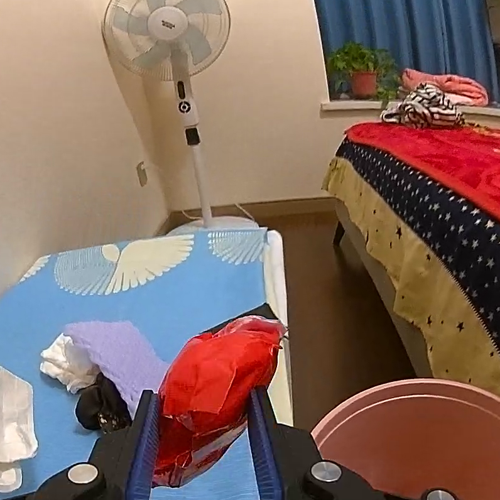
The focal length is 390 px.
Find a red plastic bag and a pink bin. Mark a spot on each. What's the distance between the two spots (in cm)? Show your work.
Red plastic bag: pixel (208, 384), depth ≈ 11.0 cm
Pink bin: pixel (410, 438), depth ≈ 33.1 cm
Gap across the image ≈ 23.4 cm
Depth gap = 33.1 - 11.0 = 22.1 cm
Total distance = √(gap across the image² + depth gap²) = √(23.4² + 22.1²) = 32.2 cm
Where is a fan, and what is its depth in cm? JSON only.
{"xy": [166, 24], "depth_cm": 101.4}
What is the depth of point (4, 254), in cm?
63.9
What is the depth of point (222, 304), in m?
0.478
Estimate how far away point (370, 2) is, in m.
1.532
